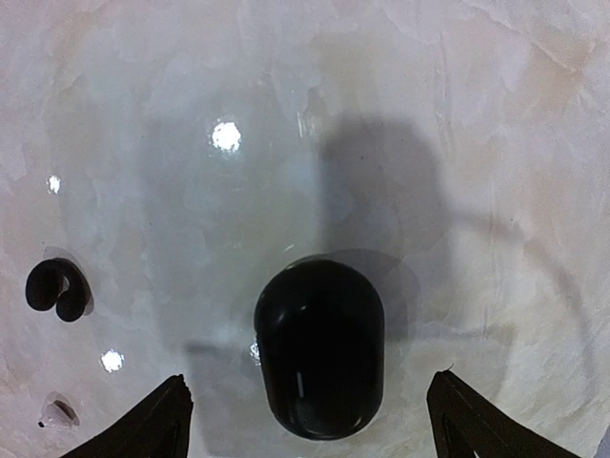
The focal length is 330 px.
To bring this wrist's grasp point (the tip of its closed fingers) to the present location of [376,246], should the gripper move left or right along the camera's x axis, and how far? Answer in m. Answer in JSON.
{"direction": "right", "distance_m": 0.022}

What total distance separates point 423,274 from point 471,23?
0.311 feet

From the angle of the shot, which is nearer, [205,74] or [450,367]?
[205,74]

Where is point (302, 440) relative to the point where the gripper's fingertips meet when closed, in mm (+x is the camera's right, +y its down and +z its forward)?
(-3, 41, 30)

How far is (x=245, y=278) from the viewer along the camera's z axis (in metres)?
0.107

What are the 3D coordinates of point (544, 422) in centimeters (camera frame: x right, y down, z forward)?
(14.1, 11.5, 13.2)

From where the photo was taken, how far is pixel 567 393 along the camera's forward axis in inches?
5.05

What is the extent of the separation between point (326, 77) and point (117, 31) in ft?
0.256

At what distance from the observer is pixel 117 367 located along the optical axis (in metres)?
0.113

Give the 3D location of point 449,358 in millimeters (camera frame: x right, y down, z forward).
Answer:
(58, 53, 117)

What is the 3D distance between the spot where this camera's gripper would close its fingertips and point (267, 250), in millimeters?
49

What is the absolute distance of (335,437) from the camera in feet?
0.319

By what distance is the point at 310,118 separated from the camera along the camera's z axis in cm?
9.8

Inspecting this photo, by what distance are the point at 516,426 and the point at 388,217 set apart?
2.90 inches

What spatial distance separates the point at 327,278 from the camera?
8.9 cm

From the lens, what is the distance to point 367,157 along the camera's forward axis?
0.101m

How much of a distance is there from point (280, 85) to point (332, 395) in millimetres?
99

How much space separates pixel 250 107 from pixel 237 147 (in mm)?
13

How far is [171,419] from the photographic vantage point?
0.255 ft

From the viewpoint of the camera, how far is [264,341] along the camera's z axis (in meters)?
0.093

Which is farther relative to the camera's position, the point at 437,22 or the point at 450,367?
the point at 450,367

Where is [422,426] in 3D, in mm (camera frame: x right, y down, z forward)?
(54, 91, 124)

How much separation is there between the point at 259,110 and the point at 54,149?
0.081 meters

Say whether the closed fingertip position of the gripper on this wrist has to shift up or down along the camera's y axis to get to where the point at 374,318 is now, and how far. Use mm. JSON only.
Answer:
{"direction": "up", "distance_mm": 26}
